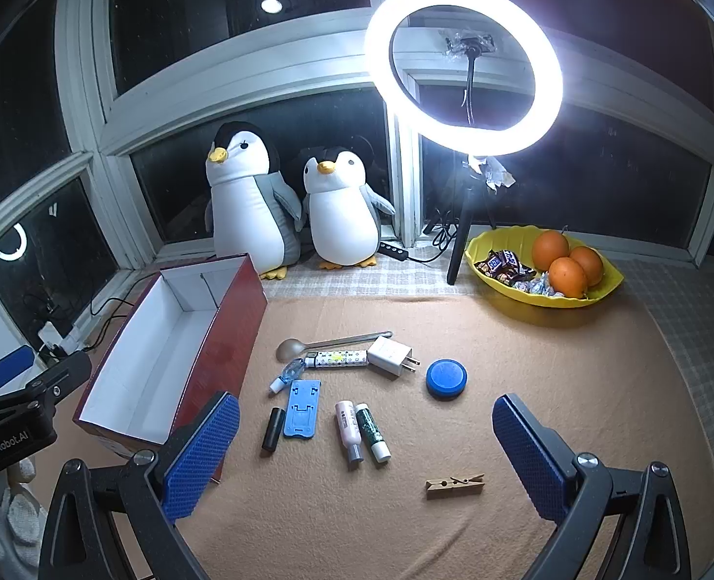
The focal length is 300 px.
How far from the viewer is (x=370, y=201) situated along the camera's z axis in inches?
20.08

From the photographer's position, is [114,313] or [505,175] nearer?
[505,175]

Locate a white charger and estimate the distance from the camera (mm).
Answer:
(390,356), 365 mm

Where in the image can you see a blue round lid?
(446,379)

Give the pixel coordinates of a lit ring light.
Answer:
[464, 66]

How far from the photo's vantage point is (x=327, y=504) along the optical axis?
24.9 centimetres

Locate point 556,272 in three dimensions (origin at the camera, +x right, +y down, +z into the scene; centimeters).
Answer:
(32.2, -3.3, 41.0)

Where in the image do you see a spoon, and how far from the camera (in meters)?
(329,345), 0.419 meters

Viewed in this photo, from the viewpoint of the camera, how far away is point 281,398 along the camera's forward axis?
1.179ft

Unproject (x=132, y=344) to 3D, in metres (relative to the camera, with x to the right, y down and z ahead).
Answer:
(-0.352, 0.078, 0.370)

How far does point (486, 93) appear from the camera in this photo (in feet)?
1.364

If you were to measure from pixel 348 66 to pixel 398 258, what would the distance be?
0.366 m

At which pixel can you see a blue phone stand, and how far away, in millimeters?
(303,408), 339 millimeters

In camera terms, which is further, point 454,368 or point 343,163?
point 343,163

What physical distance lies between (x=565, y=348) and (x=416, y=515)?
12.11 inches

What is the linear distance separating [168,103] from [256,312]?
475 millimetres

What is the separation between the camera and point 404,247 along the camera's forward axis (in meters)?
0.604

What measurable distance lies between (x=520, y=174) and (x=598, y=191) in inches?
8.27

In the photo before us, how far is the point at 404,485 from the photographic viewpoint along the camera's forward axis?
258mm

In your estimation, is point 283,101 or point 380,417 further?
point 283,101

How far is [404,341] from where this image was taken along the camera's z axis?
0.412 meters

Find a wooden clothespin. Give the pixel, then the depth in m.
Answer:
[455,486], 0.238 m

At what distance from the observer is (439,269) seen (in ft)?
1.755
